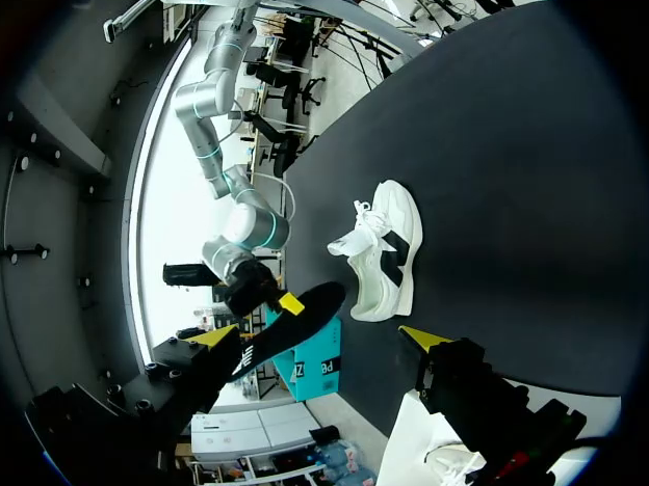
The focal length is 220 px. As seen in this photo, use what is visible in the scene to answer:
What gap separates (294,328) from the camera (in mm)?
325

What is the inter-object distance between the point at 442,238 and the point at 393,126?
0.982 ft

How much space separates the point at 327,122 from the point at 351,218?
7.733ft

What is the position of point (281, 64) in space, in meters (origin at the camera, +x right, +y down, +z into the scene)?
(-0.771, -3.320, 3.024)

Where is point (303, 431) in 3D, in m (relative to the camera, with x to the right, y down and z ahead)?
(-0.274, 2.595, 2.185)

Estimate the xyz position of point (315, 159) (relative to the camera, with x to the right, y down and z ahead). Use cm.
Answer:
(-3.5, -34.7, 86.6)

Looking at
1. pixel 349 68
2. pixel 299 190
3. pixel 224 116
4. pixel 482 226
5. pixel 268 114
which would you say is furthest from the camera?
pixel 268 114

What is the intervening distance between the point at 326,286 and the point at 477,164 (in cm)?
34.8

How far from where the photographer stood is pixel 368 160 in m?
0.557

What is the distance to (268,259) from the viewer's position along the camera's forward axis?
345.2 cm

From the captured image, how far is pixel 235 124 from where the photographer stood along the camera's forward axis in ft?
10.407

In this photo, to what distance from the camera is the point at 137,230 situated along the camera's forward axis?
2.509 metres

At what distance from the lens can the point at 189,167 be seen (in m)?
2.890

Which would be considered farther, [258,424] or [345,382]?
[258,424]

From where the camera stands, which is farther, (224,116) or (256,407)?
(224,116)

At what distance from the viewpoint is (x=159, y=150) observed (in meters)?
2.636

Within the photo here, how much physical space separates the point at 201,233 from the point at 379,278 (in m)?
3.278

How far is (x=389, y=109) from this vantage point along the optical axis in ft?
1.547

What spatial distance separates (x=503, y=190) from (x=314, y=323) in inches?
14.46

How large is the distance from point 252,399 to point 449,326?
3611 mm

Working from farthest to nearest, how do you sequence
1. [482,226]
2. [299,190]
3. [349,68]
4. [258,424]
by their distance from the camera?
[258,424], [349,68], [299,190], [482,226]

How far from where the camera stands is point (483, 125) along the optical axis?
26.2 cm

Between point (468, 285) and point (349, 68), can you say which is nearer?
point (468, 285)
